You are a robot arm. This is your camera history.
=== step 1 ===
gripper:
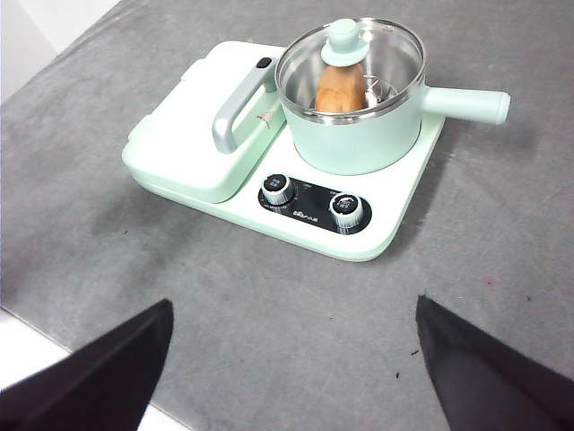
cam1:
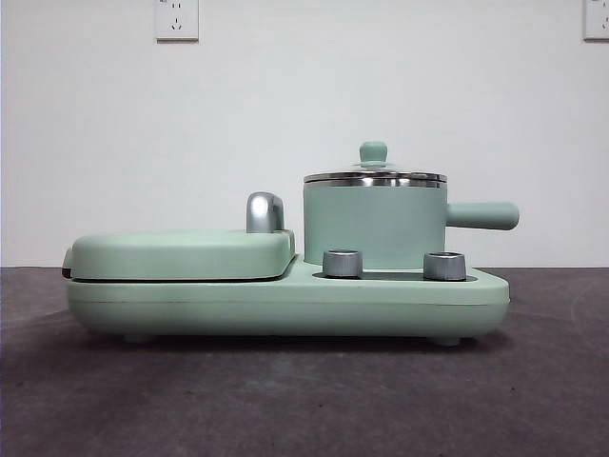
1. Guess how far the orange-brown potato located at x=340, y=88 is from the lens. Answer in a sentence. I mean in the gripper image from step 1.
The picture puts the orange-brown potato located at x=340, y=88 at a depth of 41.8 cm.
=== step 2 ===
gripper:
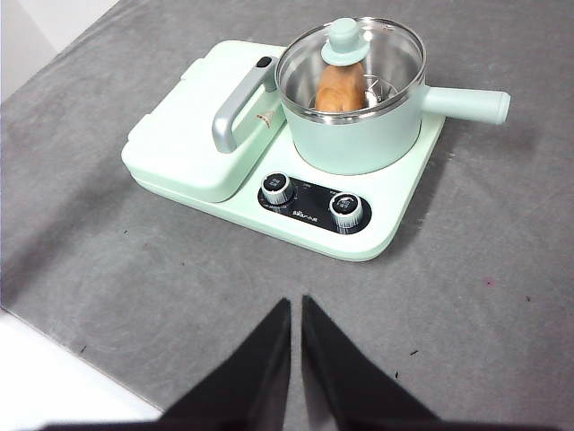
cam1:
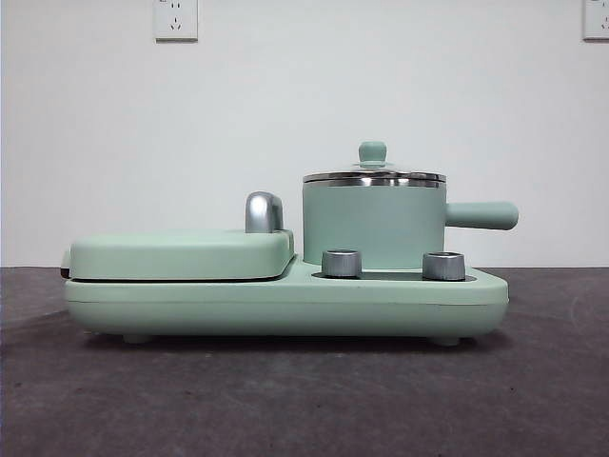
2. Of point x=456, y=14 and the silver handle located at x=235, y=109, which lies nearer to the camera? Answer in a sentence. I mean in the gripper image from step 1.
Of the silver handle located at x=235, y=109 and point x=456, y=14, the one nearer the lens is the silver handle located at x=235, y=109.
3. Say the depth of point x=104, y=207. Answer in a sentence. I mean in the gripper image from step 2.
The estimated depth of point x=104, y=207 from the camera is 58.5 cm.
